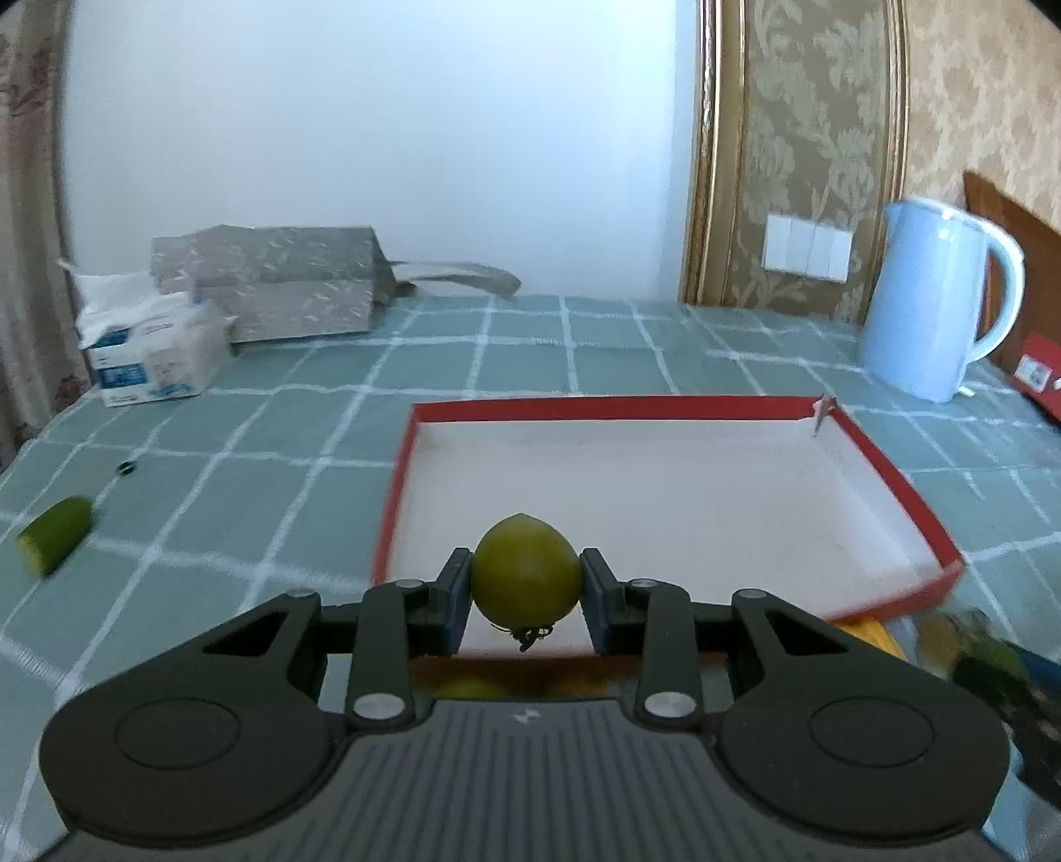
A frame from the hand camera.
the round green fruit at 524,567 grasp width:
3.2 cm
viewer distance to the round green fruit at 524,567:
13.0 cm
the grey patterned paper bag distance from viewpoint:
48.0 cm
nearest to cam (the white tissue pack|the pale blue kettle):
the white tissue pack
